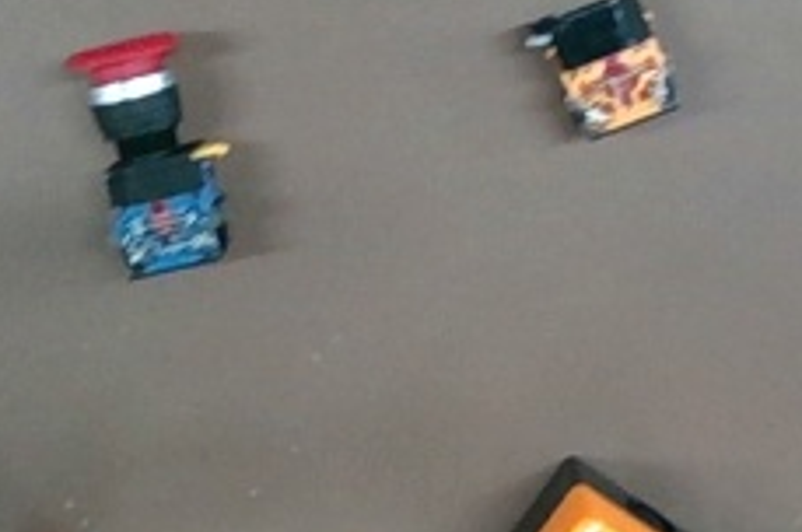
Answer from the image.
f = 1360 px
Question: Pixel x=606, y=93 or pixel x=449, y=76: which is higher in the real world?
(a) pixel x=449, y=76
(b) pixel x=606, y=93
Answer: (b)

